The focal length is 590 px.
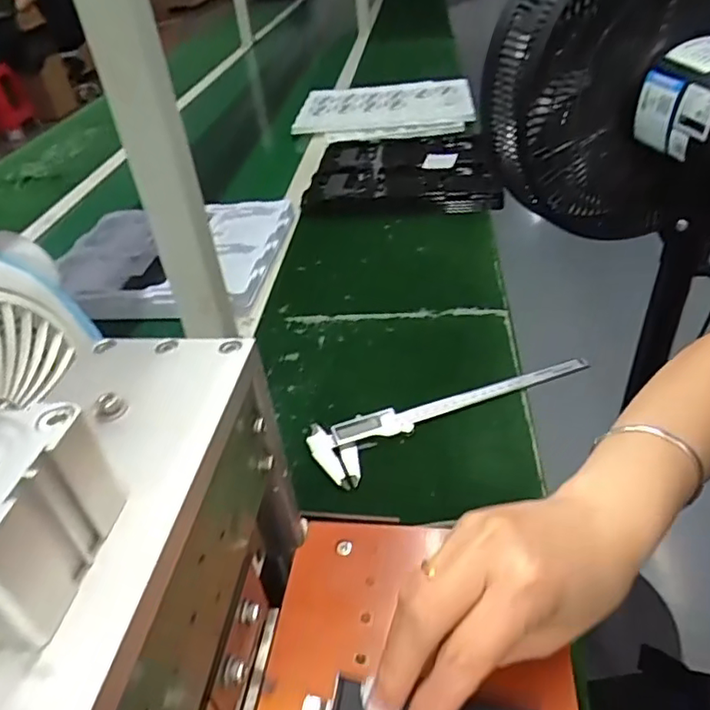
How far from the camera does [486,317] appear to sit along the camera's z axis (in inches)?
26.78

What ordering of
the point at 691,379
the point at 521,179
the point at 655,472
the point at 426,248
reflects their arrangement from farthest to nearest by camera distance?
the point at 426,248
the point at 521,179
the point at 691,379
the point at 655,472

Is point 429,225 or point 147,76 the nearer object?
point 147,76

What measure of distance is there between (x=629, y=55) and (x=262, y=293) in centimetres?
51.0

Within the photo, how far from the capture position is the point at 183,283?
0.554m

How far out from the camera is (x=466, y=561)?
0.798 ft

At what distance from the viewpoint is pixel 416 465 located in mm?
504

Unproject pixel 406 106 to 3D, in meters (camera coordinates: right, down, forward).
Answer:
(0.116, -0.556, 1.319)

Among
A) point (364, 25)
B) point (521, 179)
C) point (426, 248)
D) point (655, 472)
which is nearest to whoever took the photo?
point (655, 472)

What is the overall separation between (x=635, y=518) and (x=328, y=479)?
274 mm

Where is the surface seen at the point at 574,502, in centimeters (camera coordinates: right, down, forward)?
(10.8, 7.2, 29.0)

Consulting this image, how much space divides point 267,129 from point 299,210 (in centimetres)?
143.8

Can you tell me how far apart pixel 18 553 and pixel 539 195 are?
60.8 cm

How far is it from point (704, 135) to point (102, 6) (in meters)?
0.495

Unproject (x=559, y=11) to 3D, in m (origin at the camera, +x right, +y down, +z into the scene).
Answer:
(0.190, -0.320, 0.550)

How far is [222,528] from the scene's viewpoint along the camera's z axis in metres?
0.234

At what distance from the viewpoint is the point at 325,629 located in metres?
0.289

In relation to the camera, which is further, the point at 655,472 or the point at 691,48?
the point at 691,48

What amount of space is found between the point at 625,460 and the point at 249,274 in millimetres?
543

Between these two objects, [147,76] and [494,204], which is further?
[494,204]

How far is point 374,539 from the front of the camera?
0.328 m

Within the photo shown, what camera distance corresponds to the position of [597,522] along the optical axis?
0.276 metres

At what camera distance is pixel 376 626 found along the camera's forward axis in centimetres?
28.9
